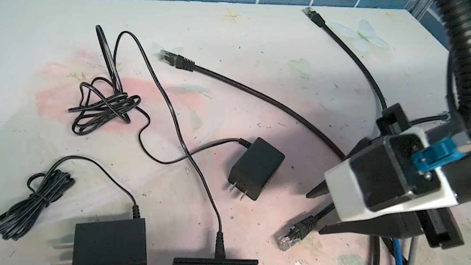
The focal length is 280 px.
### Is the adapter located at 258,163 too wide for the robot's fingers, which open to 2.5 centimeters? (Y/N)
Y.

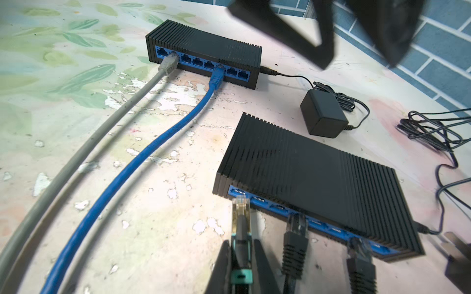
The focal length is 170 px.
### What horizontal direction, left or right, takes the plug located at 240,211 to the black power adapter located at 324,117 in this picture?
Right.

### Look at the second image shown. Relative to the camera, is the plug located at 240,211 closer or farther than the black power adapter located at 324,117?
Closer.

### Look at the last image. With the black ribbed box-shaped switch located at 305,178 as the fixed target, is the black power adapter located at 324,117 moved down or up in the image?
Down.

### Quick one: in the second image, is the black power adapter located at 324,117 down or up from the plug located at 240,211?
Up.

